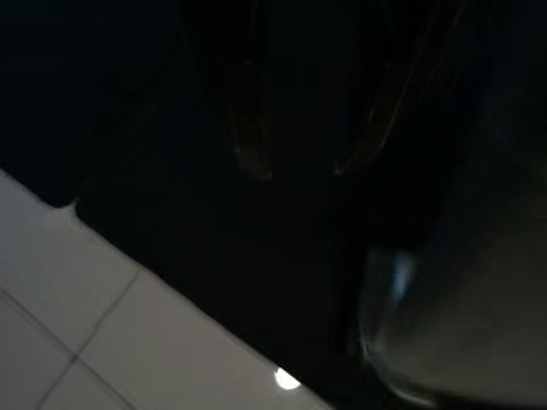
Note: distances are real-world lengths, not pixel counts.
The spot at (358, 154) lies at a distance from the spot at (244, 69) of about 3.8 cm.
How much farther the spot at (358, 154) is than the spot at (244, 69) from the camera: 2.3 cm.
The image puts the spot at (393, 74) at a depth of 6.6 cm.
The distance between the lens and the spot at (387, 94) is 7.0 cm.
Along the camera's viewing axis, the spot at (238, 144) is 8.2 cm out.
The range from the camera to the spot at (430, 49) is 6.3 cm.
